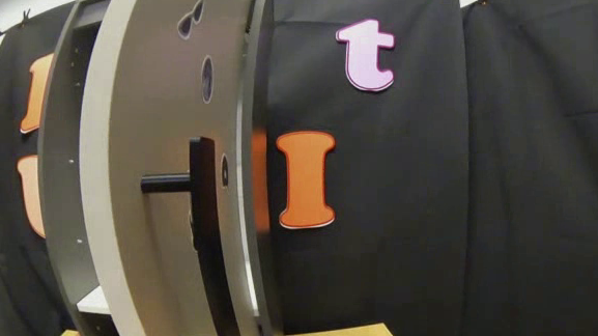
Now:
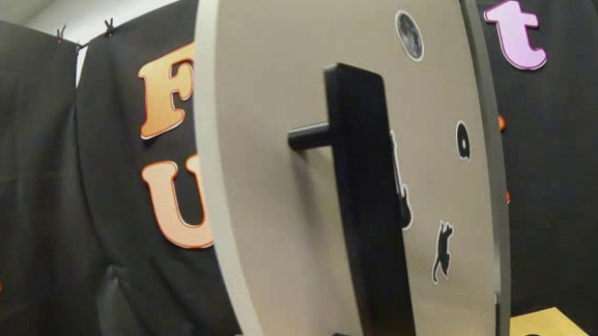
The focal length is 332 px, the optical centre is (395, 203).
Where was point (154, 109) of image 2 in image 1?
[33, 104]
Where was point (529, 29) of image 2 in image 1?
[381, 50]
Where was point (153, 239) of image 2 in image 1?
[24, 229]
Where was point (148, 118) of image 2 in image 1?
[28, 113]
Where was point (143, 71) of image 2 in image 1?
[34, 66]
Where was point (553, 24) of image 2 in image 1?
[411, 45]
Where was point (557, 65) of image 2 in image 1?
[402, 88]
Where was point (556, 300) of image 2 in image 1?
[383, 317]
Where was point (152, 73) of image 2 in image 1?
[40, 69]
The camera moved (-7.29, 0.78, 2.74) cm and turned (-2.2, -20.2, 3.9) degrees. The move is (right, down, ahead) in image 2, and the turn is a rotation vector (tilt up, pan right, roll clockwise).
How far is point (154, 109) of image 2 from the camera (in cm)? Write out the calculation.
In image 1: (33, 104)
Lens distortion: too large to triangulate
Estimated depth ≈ 35.5 cm
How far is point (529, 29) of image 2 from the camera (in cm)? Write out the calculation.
In image 1: (381, 50)
Lens distortion: too large to triangulate
Estimated depth ≈ 38.2 cm
